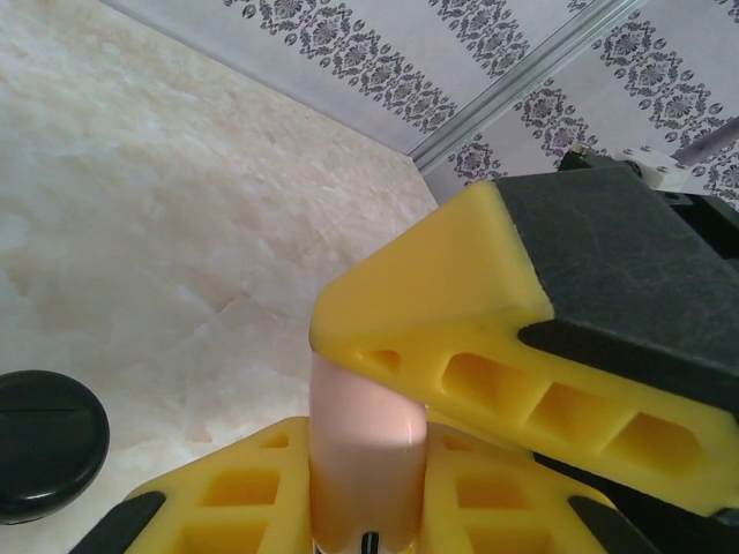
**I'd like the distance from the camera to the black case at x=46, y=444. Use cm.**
Maybe 14.8 cm.

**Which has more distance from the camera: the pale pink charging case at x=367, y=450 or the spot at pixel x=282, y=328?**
The spot at pixel x=282, y=328, I'd say.

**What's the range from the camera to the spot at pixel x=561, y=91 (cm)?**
Maybe 69.3 cm.

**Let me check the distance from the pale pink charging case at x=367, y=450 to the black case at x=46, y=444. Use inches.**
approx 5.3 in

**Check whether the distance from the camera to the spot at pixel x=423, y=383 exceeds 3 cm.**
yes

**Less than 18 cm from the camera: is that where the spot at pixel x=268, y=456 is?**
yes

